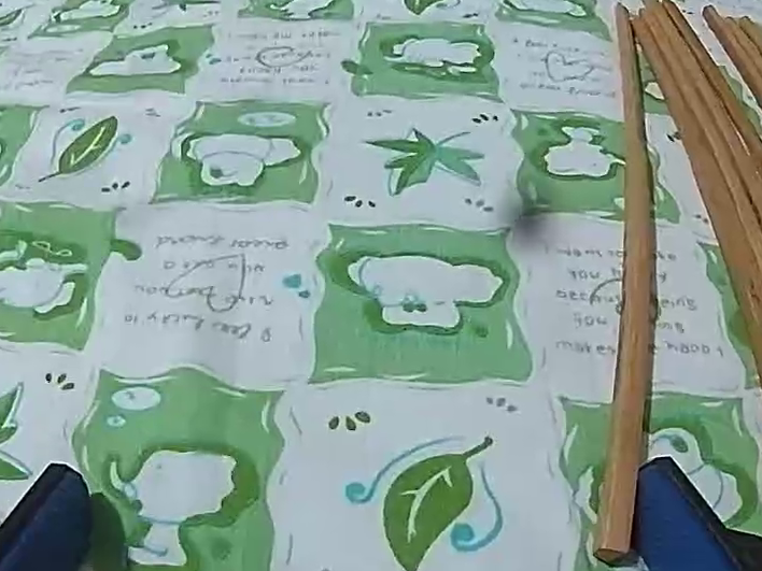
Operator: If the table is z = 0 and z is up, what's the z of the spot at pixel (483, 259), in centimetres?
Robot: The spot at pixel (483, 259) is 0.0cm above the table.
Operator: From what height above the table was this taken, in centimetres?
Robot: The camera is 11.1cm above the table.
